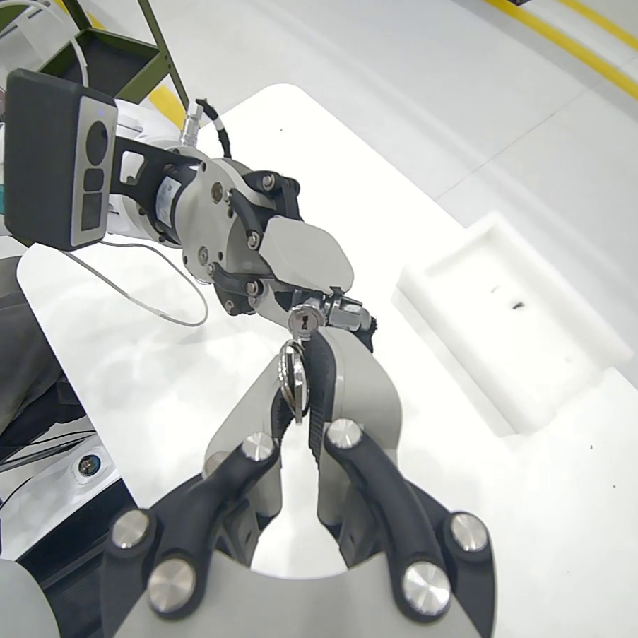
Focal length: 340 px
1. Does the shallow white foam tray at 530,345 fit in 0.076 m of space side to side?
Nope
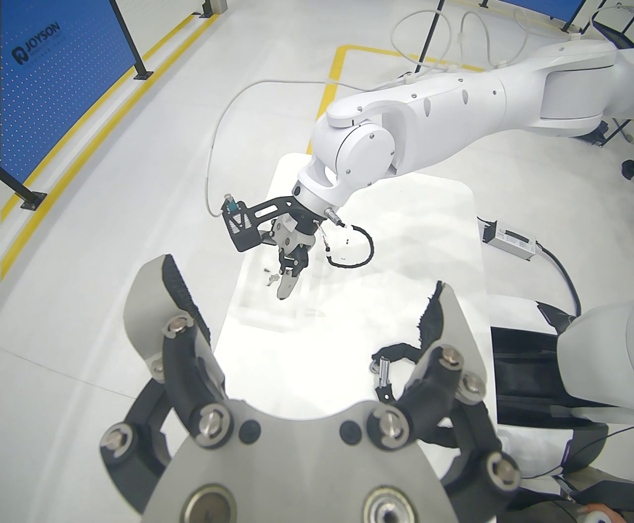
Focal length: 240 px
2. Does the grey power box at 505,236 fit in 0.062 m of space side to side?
Nope
